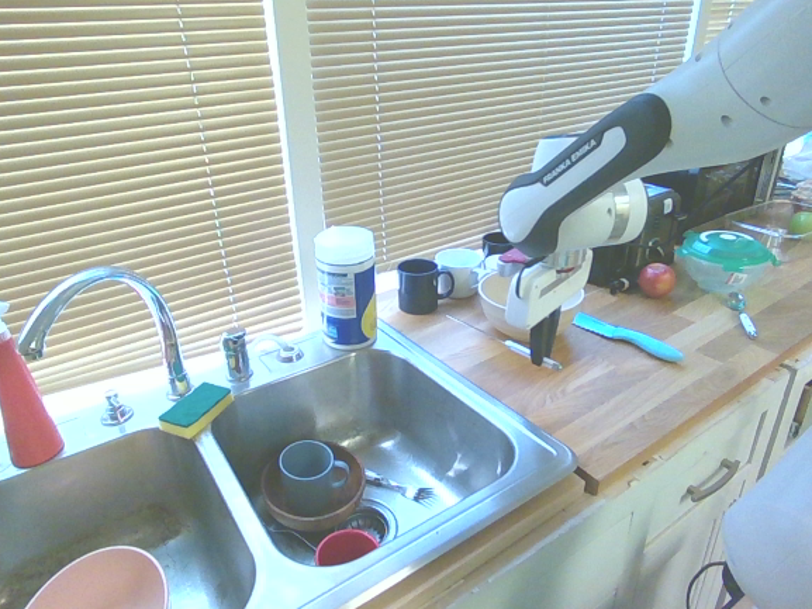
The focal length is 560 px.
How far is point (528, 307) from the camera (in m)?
0.750
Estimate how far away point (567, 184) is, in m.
0.573
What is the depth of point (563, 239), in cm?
63.6
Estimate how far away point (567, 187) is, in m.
0.574
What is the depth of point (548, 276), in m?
0.771
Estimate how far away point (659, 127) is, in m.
0.480
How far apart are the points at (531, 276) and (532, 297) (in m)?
0.029
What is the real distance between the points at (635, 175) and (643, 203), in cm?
14.8
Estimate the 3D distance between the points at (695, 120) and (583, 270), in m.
0.415
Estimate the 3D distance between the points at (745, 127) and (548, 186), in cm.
18.6
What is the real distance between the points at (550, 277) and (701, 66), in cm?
36.4
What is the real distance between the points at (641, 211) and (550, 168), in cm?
14.3
